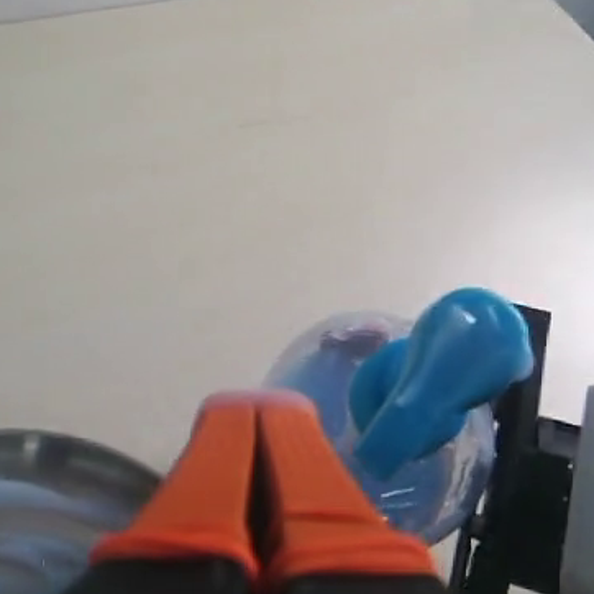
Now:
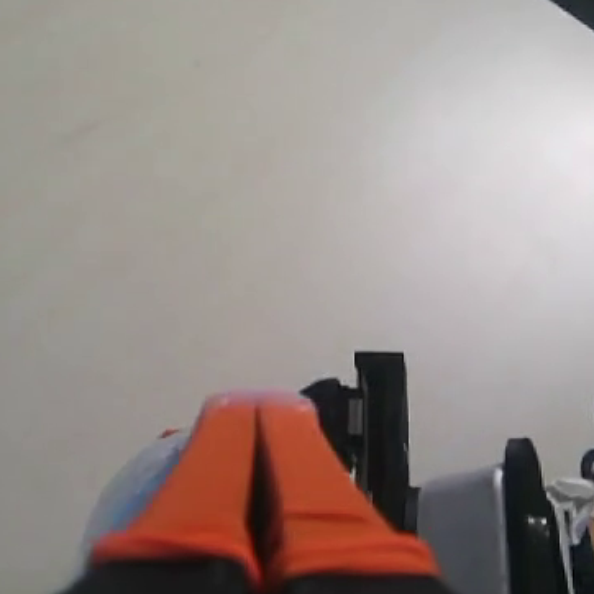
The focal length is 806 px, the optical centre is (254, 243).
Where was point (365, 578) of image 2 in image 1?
on the gripper
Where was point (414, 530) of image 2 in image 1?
[543, 455]
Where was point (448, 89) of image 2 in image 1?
[580, 186]
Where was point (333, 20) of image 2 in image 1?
[489, 101]
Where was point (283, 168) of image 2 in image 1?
[422, 206]
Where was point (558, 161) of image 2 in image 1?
out of view
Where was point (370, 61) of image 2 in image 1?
[514, 143]
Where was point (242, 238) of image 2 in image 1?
[376, 252]
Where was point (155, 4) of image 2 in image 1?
[340, 46]
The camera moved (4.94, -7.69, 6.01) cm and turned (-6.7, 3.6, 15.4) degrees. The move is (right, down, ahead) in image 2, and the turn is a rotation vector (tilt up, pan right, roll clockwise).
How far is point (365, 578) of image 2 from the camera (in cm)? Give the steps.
In image 1: it moves with the camera, so can't triangulate
Depth ≈ 7.4 cm
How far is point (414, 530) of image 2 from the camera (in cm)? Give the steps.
In image 1: (543, 455)
Lens distortion: small
With the camera's turn undone = (543, 455) rotated by (6.7, -3.6, -15.4) degrees = (514, 281)
Shift in y = 281 − 530 = -249 px
Pixels from centre = 281 − 243 = 38 px
Depth = (focal length × move down − pixels from centre × move ahead) ÷ shift = (806 × (-7.69) − 38 × 6.01) ÷ (-249) = (-6198.14 − 228.38) ÷ (-249) = -6426.52 ÷ (-249) = 25.8 cm
